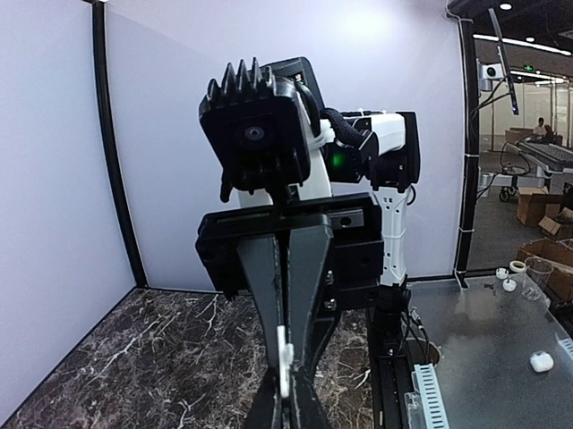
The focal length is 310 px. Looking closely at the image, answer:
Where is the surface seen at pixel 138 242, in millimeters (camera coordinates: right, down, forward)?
(-477, 91, 966)

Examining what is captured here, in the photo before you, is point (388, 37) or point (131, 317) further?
point (131, 317)

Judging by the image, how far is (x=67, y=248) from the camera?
68.1cm

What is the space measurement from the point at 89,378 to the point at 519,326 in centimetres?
99.4

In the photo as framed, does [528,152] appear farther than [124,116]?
No

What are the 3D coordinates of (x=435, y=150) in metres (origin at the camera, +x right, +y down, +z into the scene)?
(0.397, -0.165, 0.700)

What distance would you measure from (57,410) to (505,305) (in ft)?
3.506

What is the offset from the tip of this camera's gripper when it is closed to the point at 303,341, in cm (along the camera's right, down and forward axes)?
(0.7, -0.4, 2.1)

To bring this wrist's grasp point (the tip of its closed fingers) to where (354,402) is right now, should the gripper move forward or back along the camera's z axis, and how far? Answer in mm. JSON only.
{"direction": "back", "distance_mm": 26}

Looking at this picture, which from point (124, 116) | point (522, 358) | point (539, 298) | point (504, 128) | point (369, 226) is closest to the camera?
point (369, 226)

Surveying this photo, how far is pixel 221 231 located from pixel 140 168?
2.698 ft

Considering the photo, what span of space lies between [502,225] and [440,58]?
2.971 m

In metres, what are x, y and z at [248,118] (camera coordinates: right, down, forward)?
(-0.011, -0.035, 0.106)

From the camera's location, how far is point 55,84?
0.610m

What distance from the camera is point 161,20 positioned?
696 millimetres

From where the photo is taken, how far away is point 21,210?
0.533 m

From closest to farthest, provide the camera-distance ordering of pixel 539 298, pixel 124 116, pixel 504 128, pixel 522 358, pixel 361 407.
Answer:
1. pixel 361 407
2. pixel 522 358
3. pixel 539 298
4. pixel 124 116
5. pixel 504 128

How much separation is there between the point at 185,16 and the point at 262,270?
32.31 inches

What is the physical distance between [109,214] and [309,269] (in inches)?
35.94

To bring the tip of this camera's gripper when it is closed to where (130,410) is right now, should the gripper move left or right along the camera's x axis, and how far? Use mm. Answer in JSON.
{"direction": "left", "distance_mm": 287}

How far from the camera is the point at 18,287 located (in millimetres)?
506

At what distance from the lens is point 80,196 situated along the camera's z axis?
73.9 centimetres

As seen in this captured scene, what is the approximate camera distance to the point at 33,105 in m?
0.550

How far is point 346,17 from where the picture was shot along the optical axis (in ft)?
2.053

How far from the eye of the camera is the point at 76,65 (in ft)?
2.221

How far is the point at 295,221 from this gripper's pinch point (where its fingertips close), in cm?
8.1

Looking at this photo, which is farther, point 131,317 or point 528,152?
point 131,317
